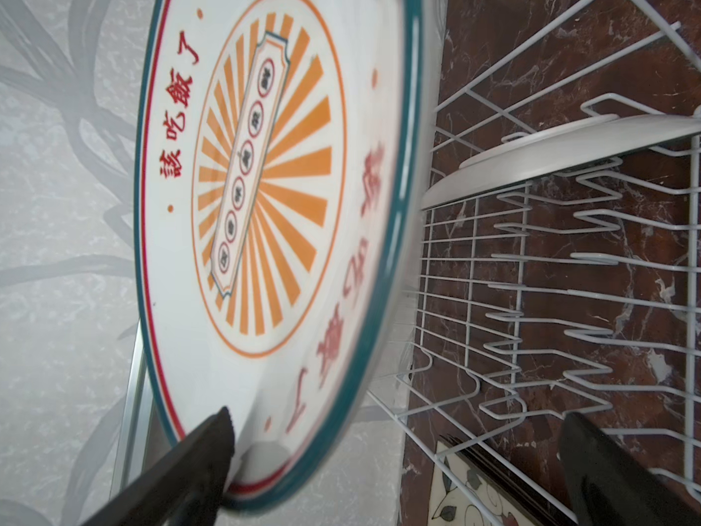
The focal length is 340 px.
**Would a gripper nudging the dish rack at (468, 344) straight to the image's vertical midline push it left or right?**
left

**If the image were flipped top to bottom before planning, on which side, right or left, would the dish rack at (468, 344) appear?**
right

